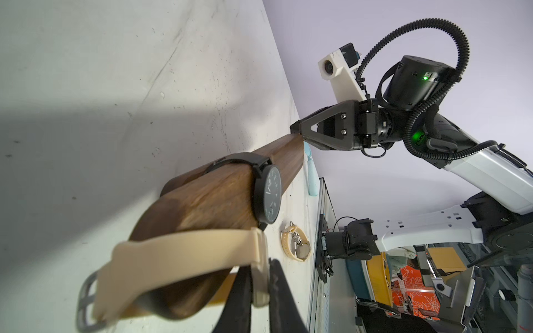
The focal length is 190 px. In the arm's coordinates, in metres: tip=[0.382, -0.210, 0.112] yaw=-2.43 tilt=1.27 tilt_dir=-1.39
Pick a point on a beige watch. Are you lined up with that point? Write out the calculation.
Beige watch: at (289, 234)
Spot straight below the gripper: (153, 271)
Gap right in the image ≈ 0.249 m
Gap up in the image ≈ 0.060 m
Image right, in the arm's axes = (cos(yaw), sin(yaw)) = (cos(-2.43), sin(-2.43)) = (-0.757, -0.653)
Image up, in the arm's axes = (-sin(yaw), cos(yaw)) = (0.653, -0.757)
Move = gap right × image right + gap up × image up = 0.249 × (-0.757, -0.653) + 0.060 × (0.653, -0.757) = (-0.149, -0.208) m
Target = tip + move = (0.382, -0.210) + (-0.149, -0.208) = (0.233, -0.418) m
Length of the move = √((-0.149)² + (-0.208)²) = 0.256 m
Lined up (within 0.02 m)? 0.256 ≥ 0.02, so no
